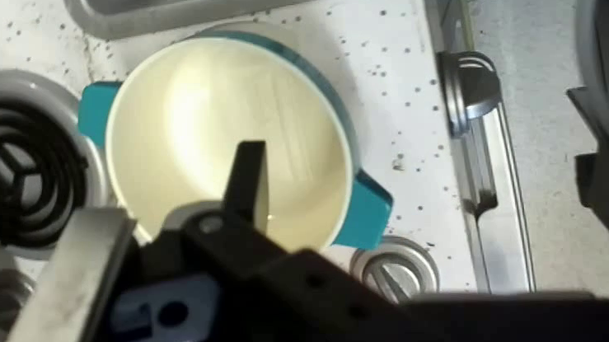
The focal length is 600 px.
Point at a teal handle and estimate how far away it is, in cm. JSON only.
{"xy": [367, 218], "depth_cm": 33.3}
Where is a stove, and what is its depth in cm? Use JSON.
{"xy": [22, 169], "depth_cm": 39.6}
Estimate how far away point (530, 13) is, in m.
0.816
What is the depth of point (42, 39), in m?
0.385
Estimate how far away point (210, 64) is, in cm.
32.2
